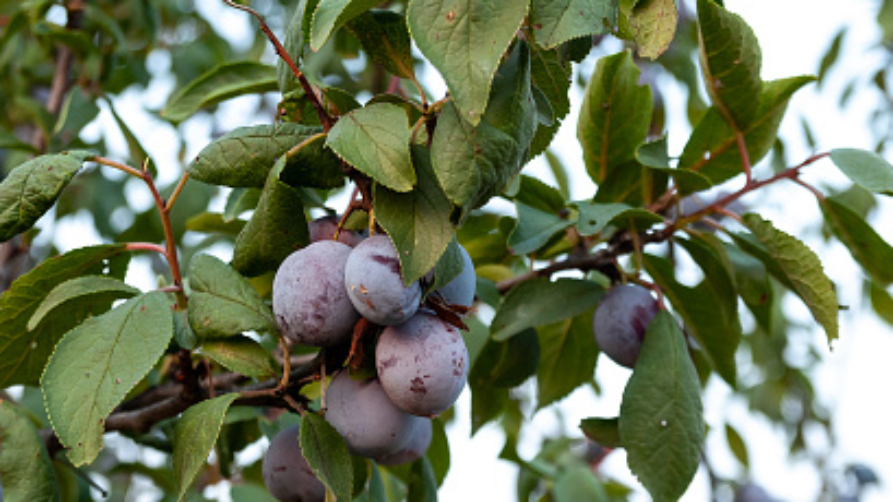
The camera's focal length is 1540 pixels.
> Jaw opening for the plum @ [315, 295]? A rough figure will do.
3cm or so.
> Which is at a greater distance from the camera, the plum @ [315, 295] or the narrow pointed leaf @ [662, 415]?
The narrow pointed leaf is farther.
> How much is the distance from the cluster of plums @ [398, 352] to the narrow pointed leaf @ [662, 415]? A rough figure will do.
Roughly 11cm in a straight line.
